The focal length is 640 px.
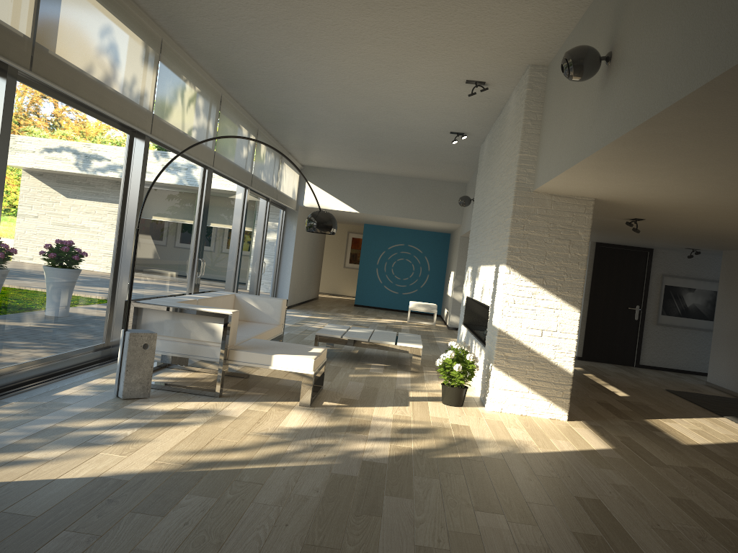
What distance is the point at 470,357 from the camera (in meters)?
5.51

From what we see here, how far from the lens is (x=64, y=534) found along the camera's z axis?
7.91ft

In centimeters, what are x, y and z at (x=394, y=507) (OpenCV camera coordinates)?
(12, 115, 307)

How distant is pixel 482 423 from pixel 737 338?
5269 millimetres

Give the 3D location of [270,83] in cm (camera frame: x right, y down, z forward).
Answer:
(-111, -209, 722)

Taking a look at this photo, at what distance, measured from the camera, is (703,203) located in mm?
5107

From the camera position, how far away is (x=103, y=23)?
4.80 m

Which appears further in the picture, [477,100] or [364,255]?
[364,255]

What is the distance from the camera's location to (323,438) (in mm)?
4108

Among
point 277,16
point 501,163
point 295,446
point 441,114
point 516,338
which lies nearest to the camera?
point 295,446

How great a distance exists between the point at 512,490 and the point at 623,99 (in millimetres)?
2183

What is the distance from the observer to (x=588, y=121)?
395 centimetres

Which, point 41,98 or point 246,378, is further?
point 246,378

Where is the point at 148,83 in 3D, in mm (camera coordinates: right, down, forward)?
(-1964, -1647, 5682)

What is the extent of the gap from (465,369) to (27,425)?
345 centimetres

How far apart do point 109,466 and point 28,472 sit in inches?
14.1

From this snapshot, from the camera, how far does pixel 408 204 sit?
13.3 m

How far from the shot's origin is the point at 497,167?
697 cm

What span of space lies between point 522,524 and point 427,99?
16.7 feet

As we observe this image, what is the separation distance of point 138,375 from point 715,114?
12.7 ft

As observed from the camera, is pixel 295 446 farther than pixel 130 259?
No

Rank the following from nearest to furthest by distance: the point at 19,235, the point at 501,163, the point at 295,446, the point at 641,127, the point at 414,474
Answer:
the point at 641,127 < the point at 414,474 < the point at 295,446 < the point at 19,235 < the point at 501,163

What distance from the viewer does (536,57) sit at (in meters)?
5.40
